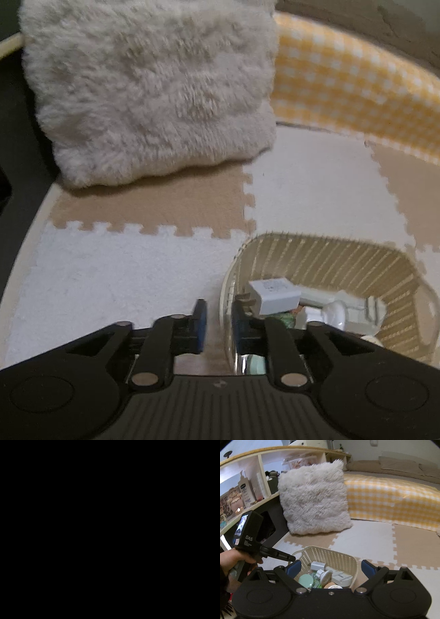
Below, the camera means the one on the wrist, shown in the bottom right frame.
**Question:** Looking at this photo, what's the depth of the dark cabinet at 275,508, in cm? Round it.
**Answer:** That's 50cm.

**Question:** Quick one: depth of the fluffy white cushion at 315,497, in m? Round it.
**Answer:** Depth: 0.44m.

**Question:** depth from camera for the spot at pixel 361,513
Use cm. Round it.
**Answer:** About 57cm.

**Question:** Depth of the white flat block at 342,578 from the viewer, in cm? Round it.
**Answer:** It's about 28cm away.

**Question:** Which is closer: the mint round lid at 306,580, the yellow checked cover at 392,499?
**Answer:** The mint round lid is closer.

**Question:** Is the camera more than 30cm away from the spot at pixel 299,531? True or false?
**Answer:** True.

